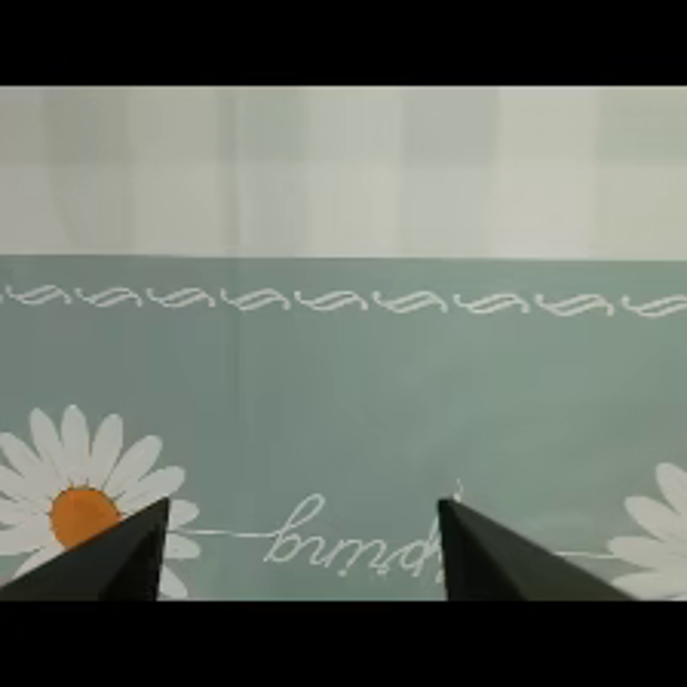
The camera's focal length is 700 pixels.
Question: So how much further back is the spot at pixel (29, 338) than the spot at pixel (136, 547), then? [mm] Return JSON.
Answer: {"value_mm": 187}

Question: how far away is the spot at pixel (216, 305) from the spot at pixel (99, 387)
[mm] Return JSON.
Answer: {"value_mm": 74}

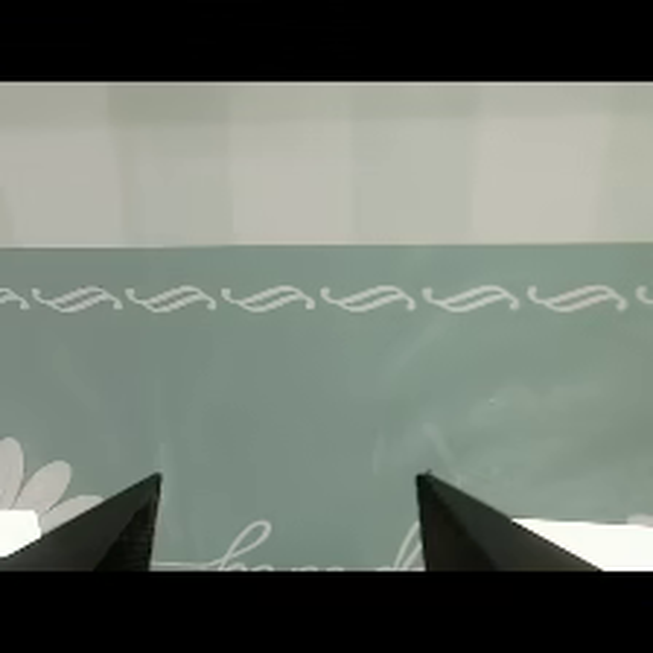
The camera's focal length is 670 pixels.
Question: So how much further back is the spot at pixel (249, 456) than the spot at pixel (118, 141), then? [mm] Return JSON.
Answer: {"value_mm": 40}

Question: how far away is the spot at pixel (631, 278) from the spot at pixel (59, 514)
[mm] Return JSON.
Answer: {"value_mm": 250}

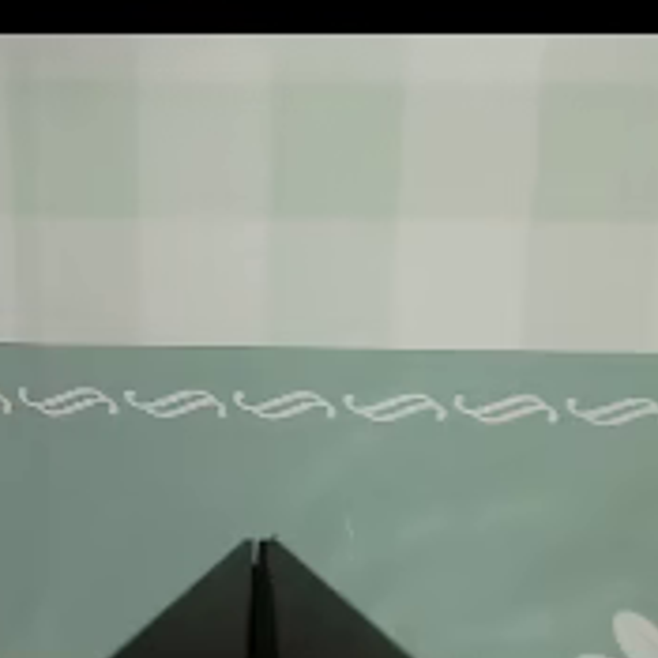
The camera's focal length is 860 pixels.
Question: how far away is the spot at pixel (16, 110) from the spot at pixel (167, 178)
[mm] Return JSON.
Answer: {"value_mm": 52}

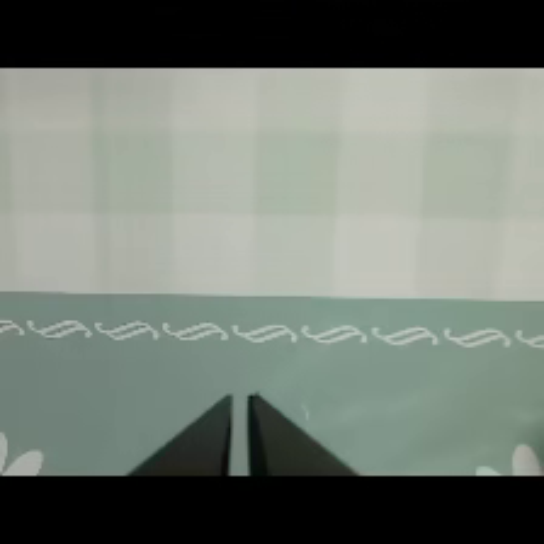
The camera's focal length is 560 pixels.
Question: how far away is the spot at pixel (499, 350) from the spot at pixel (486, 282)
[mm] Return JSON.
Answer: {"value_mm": 37}

